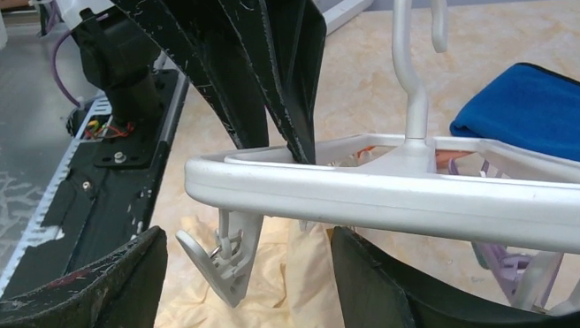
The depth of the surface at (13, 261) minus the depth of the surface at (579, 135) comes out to -7.1cm.
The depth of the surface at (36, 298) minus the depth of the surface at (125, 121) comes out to -40.4cm.
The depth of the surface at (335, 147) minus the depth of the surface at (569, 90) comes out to -22.8cm.
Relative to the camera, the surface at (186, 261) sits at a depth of 35.9cm.
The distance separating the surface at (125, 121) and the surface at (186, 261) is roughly 22.3cm.
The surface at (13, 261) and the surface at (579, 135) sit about 60.0cm from each other.
